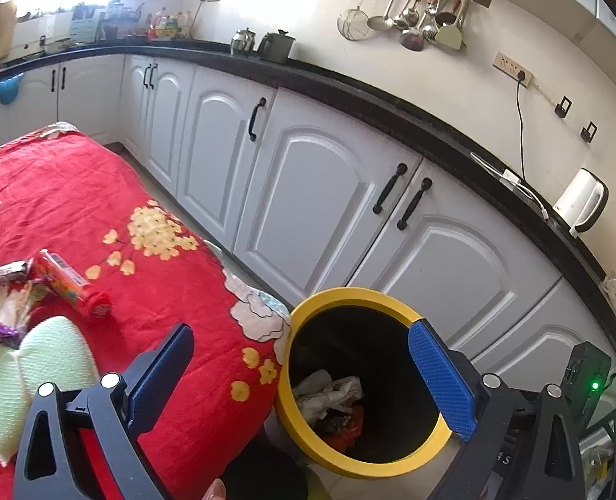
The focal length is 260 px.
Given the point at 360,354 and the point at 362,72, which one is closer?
the point at 360,354

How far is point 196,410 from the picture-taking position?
152 millimetres

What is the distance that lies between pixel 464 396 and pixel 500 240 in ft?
1.610

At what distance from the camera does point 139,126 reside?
1.045m

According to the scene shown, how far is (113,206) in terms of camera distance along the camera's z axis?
0.820ft

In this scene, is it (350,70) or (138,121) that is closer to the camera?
(350,70)

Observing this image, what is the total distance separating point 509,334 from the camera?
1.498 feet

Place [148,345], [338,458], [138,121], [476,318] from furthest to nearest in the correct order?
[138,121], [476,318], [338,458], [148,345]

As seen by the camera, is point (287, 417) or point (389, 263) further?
point (389, 263)

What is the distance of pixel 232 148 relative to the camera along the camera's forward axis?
73.6 cm

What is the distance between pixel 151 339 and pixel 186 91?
0.927 meters

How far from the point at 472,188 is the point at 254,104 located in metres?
0.571

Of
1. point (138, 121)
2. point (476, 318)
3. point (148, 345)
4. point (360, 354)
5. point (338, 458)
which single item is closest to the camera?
point (148, 345)

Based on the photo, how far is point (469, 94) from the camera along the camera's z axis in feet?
2.393

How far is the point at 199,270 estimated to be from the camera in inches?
9.31

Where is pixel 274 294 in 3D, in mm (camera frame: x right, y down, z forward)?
(-113, 151, 895)

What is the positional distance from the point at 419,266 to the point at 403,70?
0.822m

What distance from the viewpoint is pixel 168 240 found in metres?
0.242

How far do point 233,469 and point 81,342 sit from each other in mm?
192

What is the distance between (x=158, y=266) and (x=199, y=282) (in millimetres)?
45

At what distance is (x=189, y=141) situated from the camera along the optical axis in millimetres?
845

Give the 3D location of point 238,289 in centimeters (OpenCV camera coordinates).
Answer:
(-6.7, 3.8, 25.0)

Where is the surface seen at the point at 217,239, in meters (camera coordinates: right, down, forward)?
(-0.340, -0.040, 0.956)
